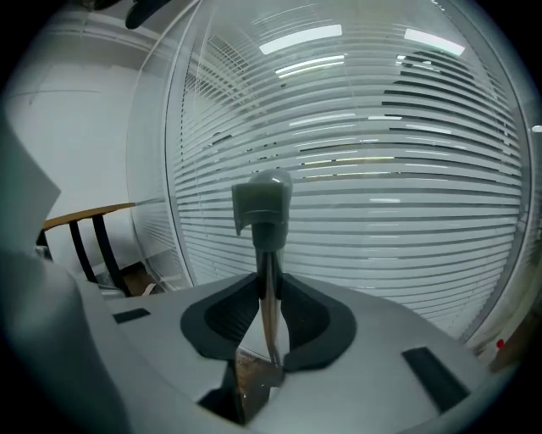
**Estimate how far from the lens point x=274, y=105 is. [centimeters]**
Roughly 18.1 centimeters from the viewpoint.

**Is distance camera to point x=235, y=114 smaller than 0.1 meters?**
nope

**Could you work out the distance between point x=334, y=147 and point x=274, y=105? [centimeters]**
They're about 12.7 centimeters apart.

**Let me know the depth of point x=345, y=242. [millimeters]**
The depth is 179 millimeters.

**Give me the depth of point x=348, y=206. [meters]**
About 0.169 meters from the camera.

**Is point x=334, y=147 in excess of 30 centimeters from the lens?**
nope

